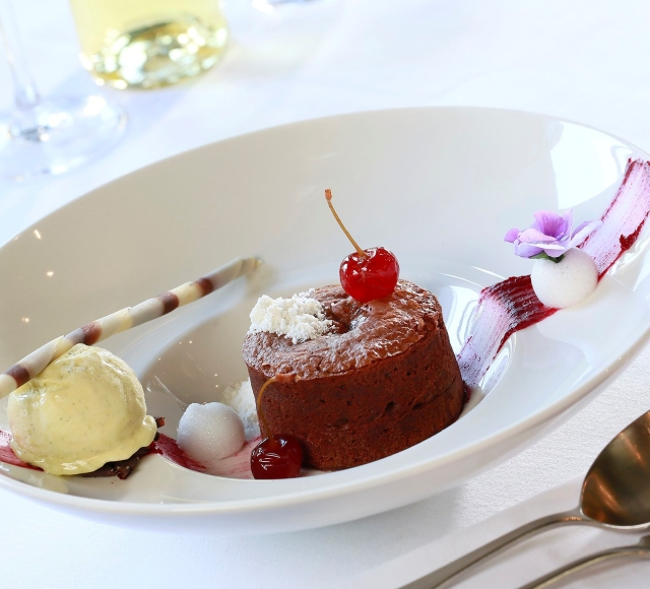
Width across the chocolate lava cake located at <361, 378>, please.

6.7 centimeters

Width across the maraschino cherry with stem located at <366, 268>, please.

2.0 centimeters

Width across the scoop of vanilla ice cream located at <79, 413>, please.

4.5 centimeters

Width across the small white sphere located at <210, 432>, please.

2.3 centimeters

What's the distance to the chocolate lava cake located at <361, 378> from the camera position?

43.0 centimeters

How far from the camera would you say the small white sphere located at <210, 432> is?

45.9 centimeters

